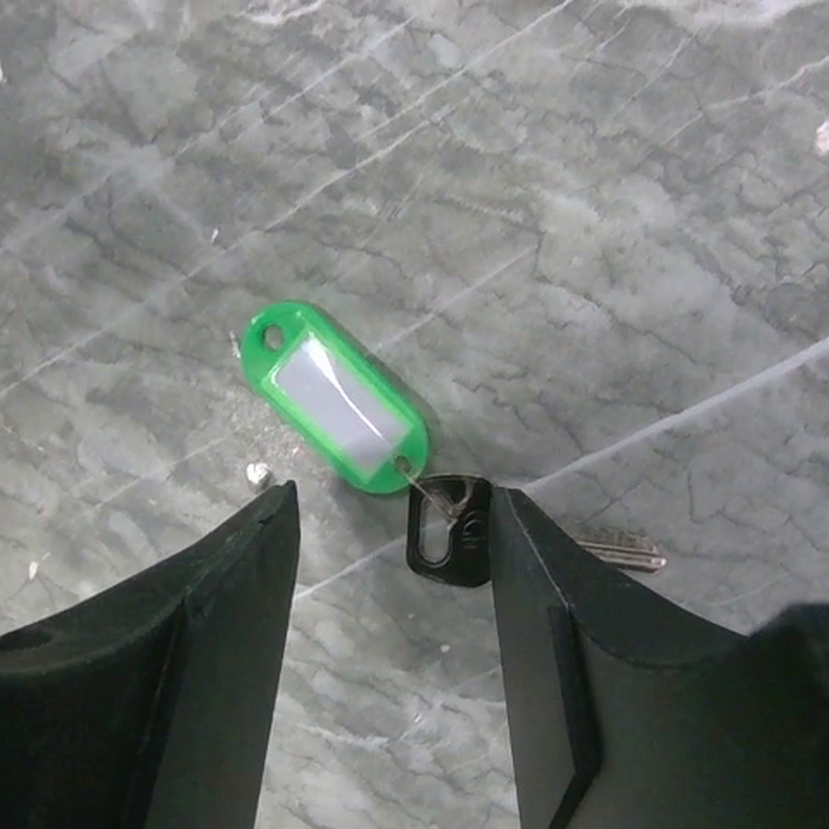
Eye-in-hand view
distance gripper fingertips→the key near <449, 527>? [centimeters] 1.5cm.
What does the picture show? A key with a black head, attached to a green tag, lies on a gray marbled surface near two dark gripper fingers.
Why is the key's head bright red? It isn't red; it's black.
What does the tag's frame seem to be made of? Shiny plastic
